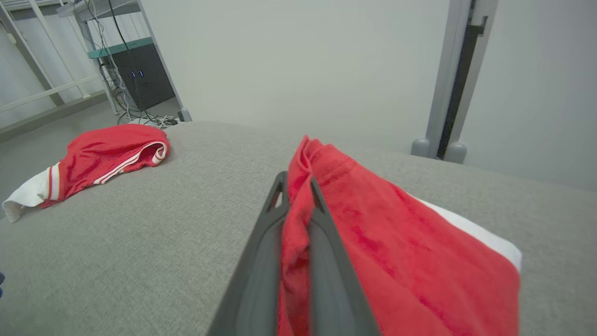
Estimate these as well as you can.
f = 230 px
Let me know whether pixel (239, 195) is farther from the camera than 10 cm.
yes
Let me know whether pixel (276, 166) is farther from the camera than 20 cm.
yes
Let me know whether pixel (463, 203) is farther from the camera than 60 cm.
no
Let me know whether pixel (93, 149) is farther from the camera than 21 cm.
yes
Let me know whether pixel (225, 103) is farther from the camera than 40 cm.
yes
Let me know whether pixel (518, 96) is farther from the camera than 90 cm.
no
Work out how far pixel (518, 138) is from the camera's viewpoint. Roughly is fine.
46 cm
